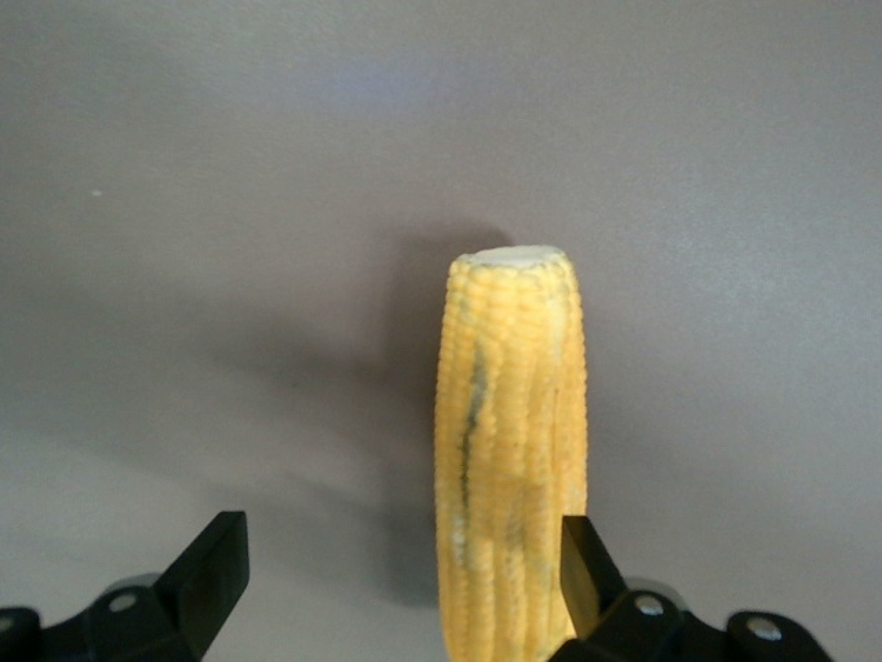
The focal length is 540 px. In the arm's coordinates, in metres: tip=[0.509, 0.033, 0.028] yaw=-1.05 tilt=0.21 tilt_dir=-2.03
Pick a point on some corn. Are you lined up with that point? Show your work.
Corn: pixel (510, 399)
Spot straight below the gripper: (403, 476)
Offset right in the picture ≈ 0.027 m
Offset up in the picture ≈ 0.047 m
Picture right, in the arm's axes = (cos(yaw), sin(yaw)) = (cos(-1.05), sin(-1.05)) = (0.498, -0.867)
Picture up, in the arm's axes = (-sin(yaw), cos(yaw)) = (0.867, 0.498)
Move = offset right * picture right + offset up * picture up = 0.027 * (0.498, -0.867) + 0.047 * (0.867, 0.498) = (0.054, 0.000) m
Target = tip + move = (0.509, 0.033) + (0.054, 0.000) = (0.563, 0.033) m
Distance to move = sqrt(0.054^2 + 0.000^2) = 0.054 m
Lined up (within 0.02 m)? 0.054 >= 0.02, so no
